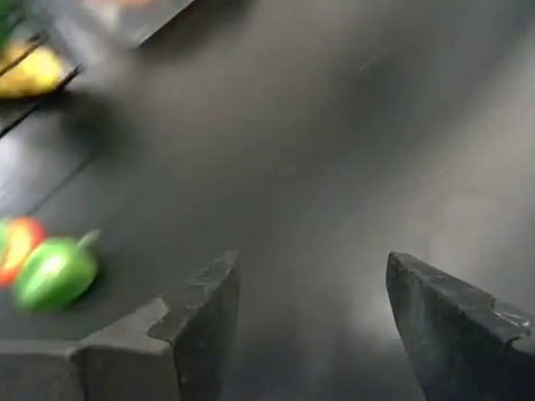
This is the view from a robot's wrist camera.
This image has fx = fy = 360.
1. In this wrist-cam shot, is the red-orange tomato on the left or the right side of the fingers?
left
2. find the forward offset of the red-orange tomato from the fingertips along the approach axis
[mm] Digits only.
70
